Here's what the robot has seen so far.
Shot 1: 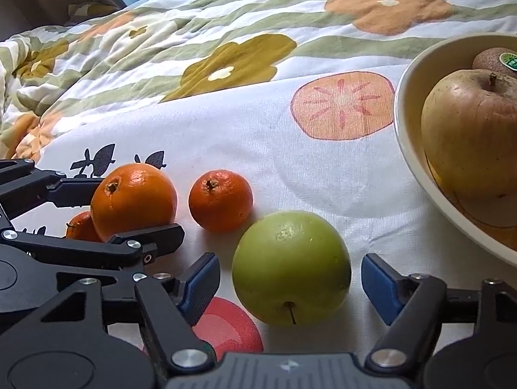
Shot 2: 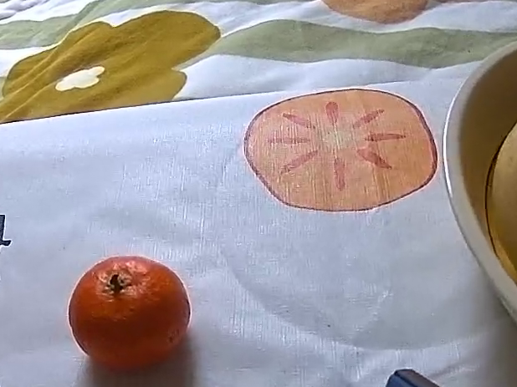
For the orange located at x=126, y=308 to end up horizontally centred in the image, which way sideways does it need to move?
Right
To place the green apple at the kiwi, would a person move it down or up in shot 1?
Up
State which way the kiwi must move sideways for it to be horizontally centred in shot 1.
Left
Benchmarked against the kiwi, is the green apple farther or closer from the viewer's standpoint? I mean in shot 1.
Closer
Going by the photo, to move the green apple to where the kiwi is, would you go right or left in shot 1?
Right
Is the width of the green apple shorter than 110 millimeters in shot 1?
Yes
